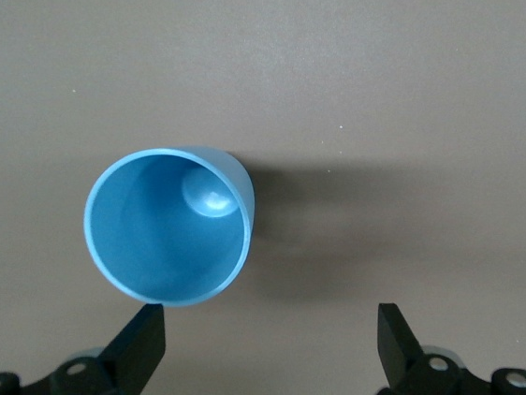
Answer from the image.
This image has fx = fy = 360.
(1) the 3d offset from hand to the blue cup in hand frame
Answer in millimetres.
Solution: Head 76 mm to the left, 28 mm up and 89 mm forward.
